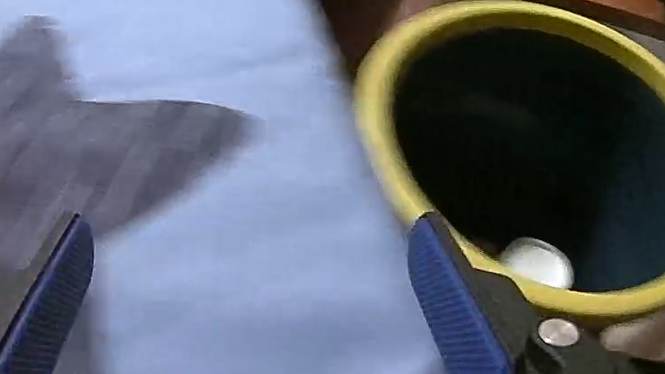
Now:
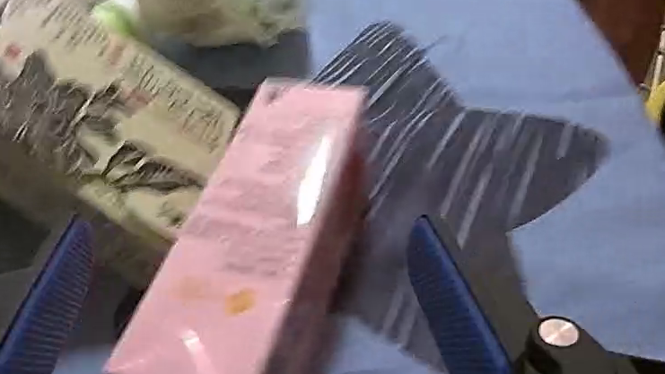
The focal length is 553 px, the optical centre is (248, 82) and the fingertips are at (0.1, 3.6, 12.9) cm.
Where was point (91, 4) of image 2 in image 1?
out of view
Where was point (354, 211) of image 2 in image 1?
out of view
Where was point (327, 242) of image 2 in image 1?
out of view
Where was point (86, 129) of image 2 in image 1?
out of view
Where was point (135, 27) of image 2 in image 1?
out of view
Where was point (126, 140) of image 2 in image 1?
out of view
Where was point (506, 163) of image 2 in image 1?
[120, 159]
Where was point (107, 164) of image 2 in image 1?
out of view
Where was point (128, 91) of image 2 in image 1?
out of view
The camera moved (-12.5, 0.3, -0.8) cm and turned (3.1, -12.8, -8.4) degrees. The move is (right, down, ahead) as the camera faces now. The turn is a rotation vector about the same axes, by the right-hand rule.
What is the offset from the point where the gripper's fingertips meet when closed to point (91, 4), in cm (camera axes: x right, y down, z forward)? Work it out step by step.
Same point in image 1: out of view, so can't triangulate
Depth by eye ~ 31.3 cm
Right of the camera ~ -9.2 cm
Down from the camera ~ -4.6 cm
Offset = (right, down, depth) - fingertips = (-9.2, -4.6, 31.3) - (0.1, 3.6, 12.9) = (-9.3, -8.2, 18.4) cm
Would closing now pinch that exact spot? no
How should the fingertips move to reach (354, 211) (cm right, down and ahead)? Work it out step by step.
Same point in image 1: out of view, so can't triangulate
Depth by eye ~ 19.7 cm
Right of the camera ~ 3.9 cm
Down from the camera ~ 4.7 cm
Offset = (right, down, depth) - fingertips = (3.9, 4.7, 19.7) - (0.1, 3.6, 12.9) = (3.8, 1.1, 6.8) cm
Would closing now pinch that exact spot? no
